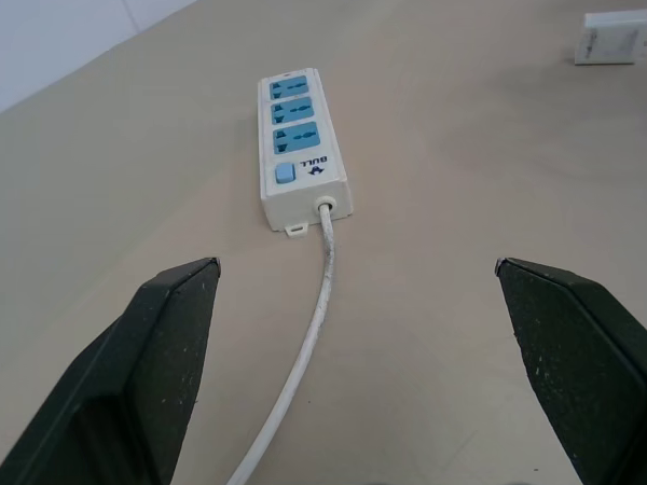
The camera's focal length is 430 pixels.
For this image, is the camera closer to the strip @ (300, 143) or not, when compared with pixel (320, 420)?
Answer:
no
In this picture, how far from the camera is pixel (423, 413)?
Answer:
Roughly 19.0 centimetres.
From the camera's point of view, is pixel (261, 433) or pixel (211, 164) farther away?
Answer:
It would be pixel (211, 164).
Measure the strip @ (300, 143) to pixel (127, 184), straight line.
Answer:
Roughly 16.3 centimetres.
